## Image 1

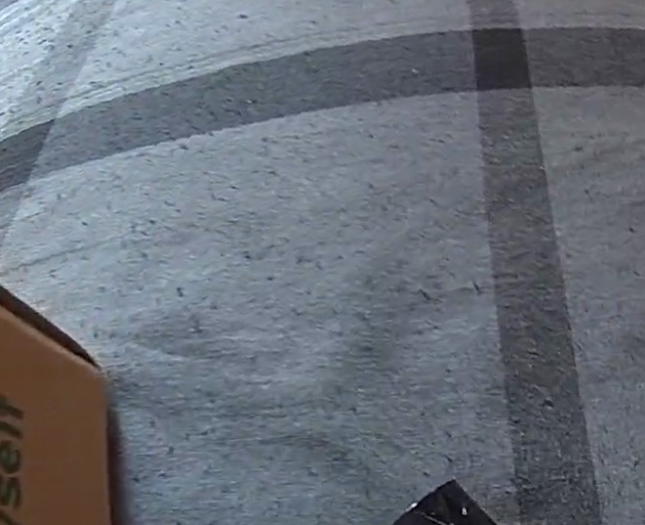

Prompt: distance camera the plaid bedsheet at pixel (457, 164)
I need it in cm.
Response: Approx. 26.6 centimeters.

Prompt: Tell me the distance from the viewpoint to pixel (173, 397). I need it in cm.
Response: Approx. 23.7 centimeters.

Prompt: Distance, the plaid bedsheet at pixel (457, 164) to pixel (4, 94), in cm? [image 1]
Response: Approx. 36.7 centimeters.

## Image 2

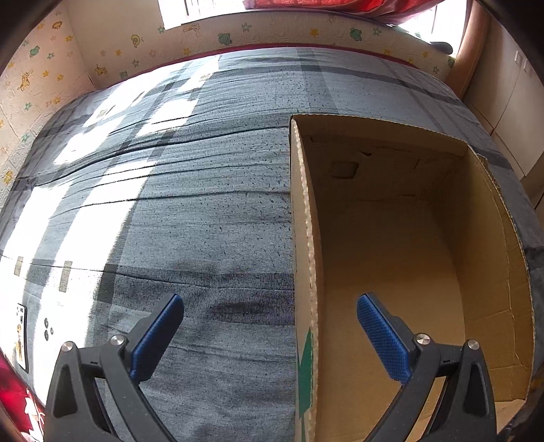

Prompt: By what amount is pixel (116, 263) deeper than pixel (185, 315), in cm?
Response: Approx. 3.0 centimeters.

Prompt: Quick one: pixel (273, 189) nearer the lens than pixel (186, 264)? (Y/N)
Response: N.

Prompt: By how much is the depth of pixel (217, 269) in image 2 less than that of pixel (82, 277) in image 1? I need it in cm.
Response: 6.7 centimeters.

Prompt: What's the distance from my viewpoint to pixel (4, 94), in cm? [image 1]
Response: Approx. 42.3 centimeters.

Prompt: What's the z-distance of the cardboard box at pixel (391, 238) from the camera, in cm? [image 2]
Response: Approx. 21.5 centimeters.

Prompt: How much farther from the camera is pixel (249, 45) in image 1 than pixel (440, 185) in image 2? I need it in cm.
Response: 15.6 centimeters.

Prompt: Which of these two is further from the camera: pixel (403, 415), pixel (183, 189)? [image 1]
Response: Pixel (183, 189).

